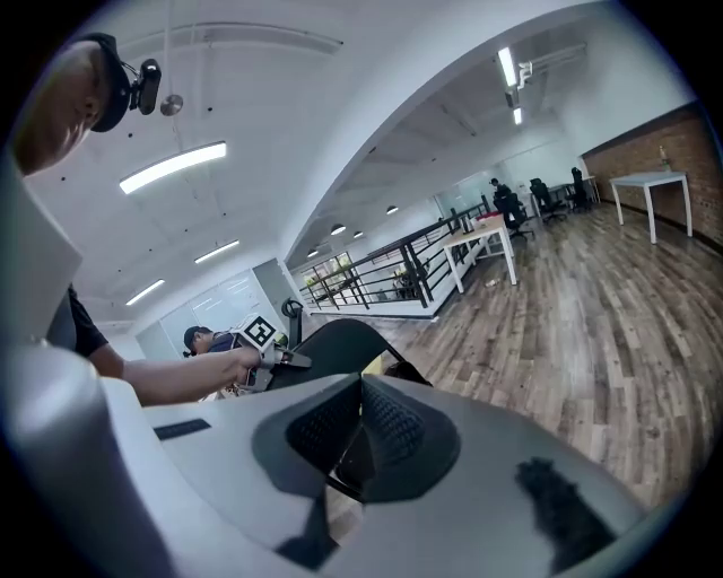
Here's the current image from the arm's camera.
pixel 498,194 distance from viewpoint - 2.66 m.
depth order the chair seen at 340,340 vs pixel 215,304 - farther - Pixel 215,304.
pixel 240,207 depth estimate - 3.41 m.
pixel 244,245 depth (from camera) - 4.40 m.
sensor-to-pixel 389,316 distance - 2.57 m.
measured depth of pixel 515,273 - 1.86 m.
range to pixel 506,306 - 1.43 m.
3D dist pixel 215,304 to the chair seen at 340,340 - 5.48 m.
